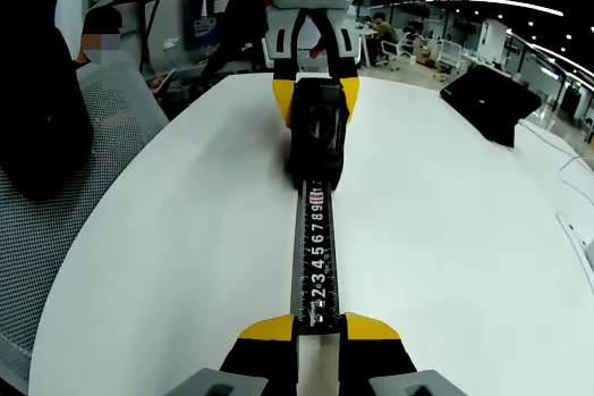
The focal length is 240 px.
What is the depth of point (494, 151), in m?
0.32
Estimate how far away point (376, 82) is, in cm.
50.8
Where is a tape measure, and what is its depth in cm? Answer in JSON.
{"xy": [315, 266], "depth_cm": 14.4}
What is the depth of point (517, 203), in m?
0.23
